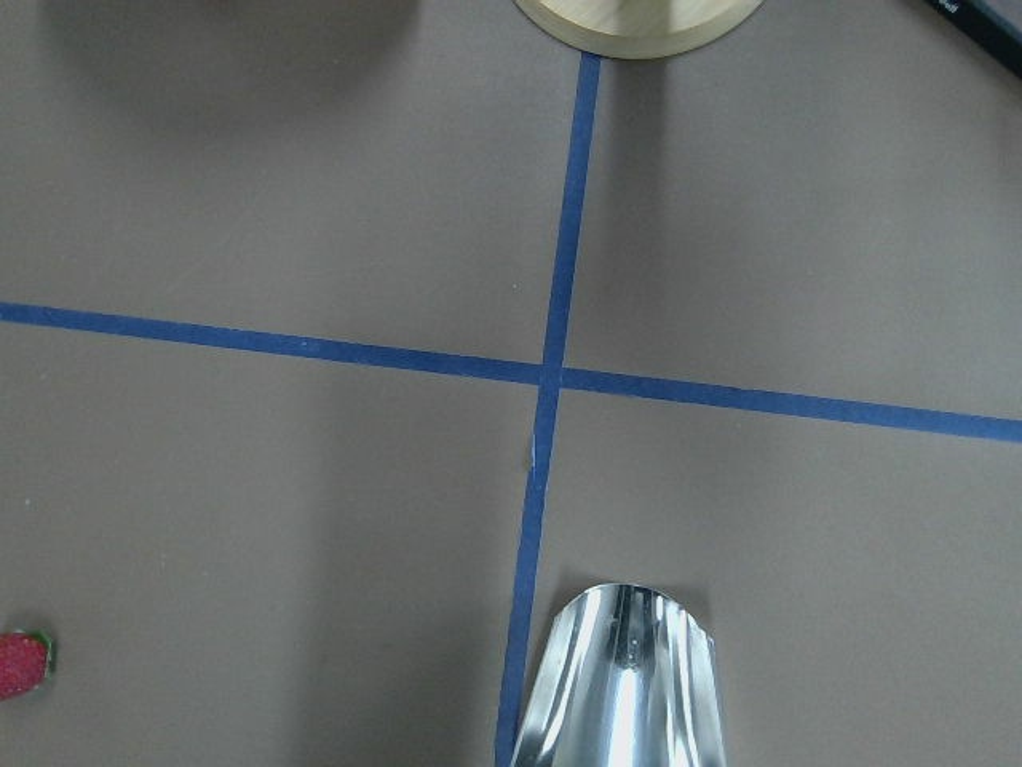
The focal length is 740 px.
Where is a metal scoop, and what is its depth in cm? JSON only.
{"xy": [631, 679], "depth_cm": 33.2}
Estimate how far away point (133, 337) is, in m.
0.374
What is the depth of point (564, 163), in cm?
35.8
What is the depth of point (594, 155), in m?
0.358
